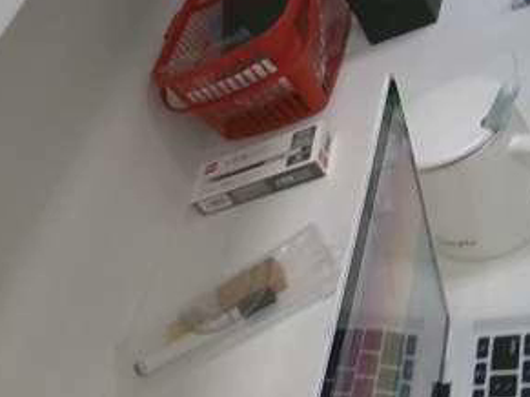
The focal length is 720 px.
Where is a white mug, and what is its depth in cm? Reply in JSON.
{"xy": [496, 181], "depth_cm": 44.9}
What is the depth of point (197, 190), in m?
0.752
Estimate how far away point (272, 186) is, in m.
0.693
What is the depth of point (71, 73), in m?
0.695
